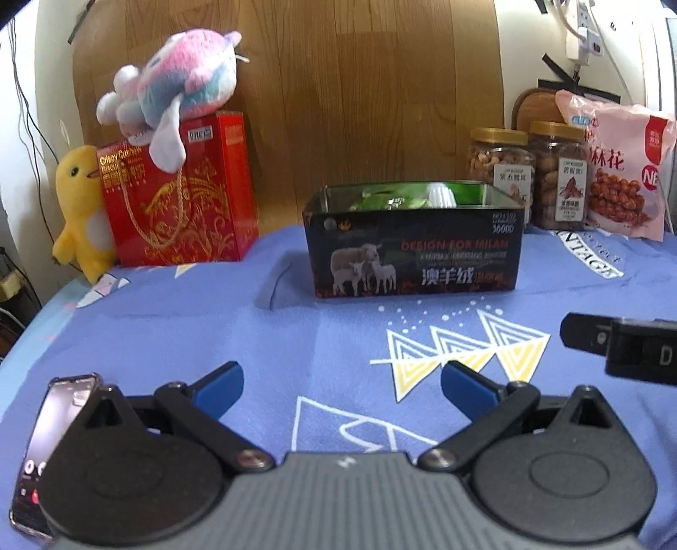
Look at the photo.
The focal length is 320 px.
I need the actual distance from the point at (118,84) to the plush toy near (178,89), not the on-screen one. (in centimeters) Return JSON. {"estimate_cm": 17.3}
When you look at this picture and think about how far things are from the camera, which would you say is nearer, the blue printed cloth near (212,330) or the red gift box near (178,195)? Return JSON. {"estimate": "blue printed cloth"}
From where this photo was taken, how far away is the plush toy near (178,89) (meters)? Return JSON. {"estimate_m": 0.265}
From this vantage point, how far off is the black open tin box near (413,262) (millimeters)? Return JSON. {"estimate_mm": 277}
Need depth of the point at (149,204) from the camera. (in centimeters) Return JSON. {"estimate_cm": 35.2}
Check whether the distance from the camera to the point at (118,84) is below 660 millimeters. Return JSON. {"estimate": true}
